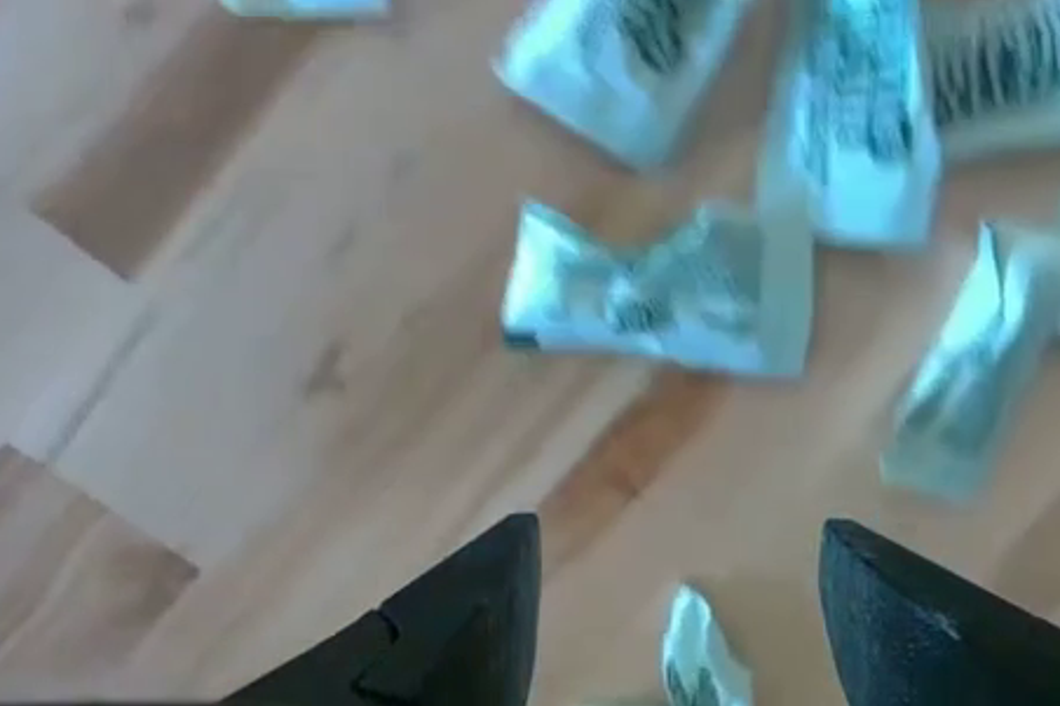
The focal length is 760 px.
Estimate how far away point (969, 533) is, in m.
0.179
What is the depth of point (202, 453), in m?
0.150
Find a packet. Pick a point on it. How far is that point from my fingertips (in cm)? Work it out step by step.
Where the fingertips would meet: at (693, 559), depth ~ 11.0 cm
Packet: at (847, 139), depth ~ 14.7 cm
Forward = object depth - fingertip depth = 14.7 - 11.0 = 3.7 cm
Right of the fingertips ~ 3.4 cm
Down from the fingertips ~ -7.5 cm
Distance = sqrt(forward**2 + right**2 + down**2) = sqrt(3.7**2 + 3.4**2 + (-7.5)**2) = 9.0 cm
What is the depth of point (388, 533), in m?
0.159
